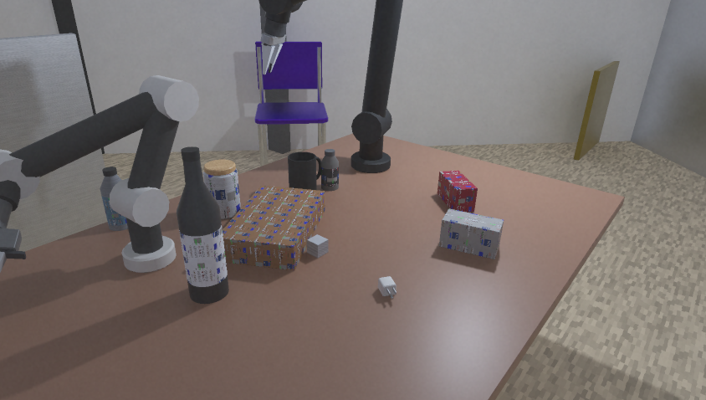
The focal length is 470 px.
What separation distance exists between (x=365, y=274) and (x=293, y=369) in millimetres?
300

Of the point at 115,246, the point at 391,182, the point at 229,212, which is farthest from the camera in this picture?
the point at 391,182

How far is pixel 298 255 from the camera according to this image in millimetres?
1031

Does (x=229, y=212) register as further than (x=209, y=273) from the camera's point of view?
Yes

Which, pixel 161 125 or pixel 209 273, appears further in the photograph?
pixel 161 125

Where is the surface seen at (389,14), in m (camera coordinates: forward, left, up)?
(1.326, -0.103, 0.523)

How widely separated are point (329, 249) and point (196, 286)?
0.32m

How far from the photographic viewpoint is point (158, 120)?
94.0 cm

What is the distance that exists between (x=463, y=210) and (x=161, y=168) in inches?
30.18

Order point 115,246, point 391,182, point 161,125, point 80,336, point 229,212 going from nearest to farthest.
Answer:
point 80,336
point 161,125
point 115,246
point 229,212
point 391,182

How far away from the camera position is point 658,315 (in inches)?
76.31

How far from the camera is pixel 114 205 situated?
0.96 m

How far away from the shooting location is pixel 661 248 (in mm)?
2426

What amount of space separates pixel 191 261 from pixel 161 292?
0.430ft

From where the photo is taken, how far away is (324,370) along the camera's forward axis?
2.496 ft

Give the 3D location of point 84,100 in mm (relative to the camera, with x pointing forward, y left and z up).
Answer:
(2142, 1226, 456)

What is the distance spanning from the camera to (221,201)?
46.76 inches

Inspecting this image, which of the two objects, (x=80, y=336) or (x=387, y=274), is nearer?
(x=80, y=336)

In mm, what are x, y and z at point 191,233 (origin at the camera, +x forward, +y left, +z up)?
(839, 287, -59)

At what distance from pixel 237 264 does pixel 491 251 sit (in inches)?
22.38

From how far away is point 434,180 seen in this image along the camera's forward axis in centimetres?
148.0

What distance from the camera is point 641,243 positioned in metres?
2.47

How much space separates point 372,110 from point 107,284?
2.873 ft
